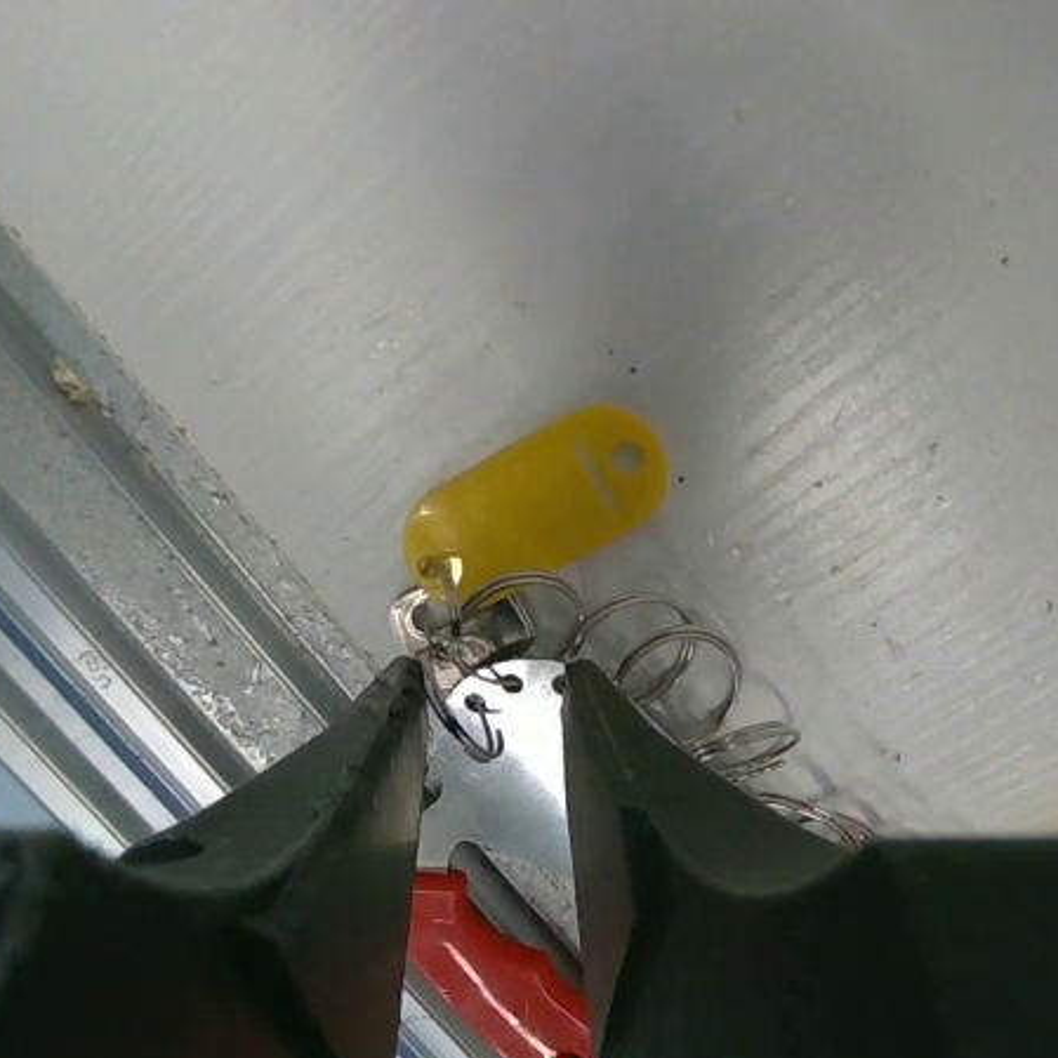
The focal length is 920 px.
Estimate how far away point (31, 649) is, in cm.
19.0
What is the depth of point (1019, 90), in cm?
12.7
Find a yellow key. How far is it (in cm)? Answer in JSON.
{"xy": [576, 484], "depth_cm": 15.4}
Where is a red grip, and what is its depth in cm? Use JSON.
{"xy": [503, 983], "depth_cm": 19.2}
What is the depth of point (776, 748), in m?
0.166
